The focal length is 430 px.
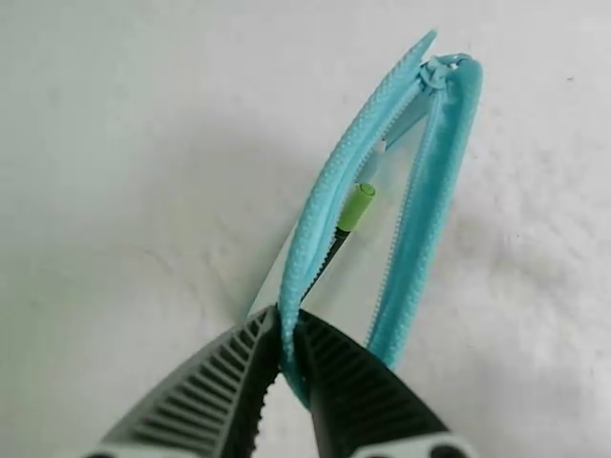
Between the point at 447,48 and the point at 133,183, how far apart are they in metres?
0.271

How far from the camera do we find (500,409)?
28.1cm

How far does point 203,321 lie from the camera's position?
308 mm

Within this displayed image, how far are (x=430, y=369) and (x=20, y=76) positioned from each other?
1.325ft

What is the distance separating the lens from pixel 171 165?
1.113 feet

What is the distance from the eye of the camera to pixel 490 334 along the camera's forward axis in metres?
0.292

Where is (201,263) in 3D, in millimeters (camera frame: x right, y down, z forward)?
(-77, 24, 319)

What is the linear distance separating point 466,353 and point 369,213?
11.6cm

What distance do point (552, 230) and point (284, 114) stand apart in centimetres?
21.5

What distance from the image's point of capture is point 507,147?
32.3 cm

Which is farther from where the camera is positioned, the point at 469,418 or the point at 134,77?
the point at 134,77

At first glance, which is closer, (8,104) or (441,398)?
(441,398)

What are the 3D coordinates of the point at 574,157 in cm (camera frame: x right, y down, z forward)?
(19.7, -5.4, 31.8)

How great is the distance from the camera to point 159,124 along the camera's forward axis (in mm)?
348

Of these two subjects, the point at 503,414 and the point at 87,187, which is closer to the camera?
the point at 503,414

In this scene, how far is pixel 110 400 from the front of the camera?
0.985ft

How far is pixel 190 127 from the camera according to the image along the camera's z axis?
346 mm
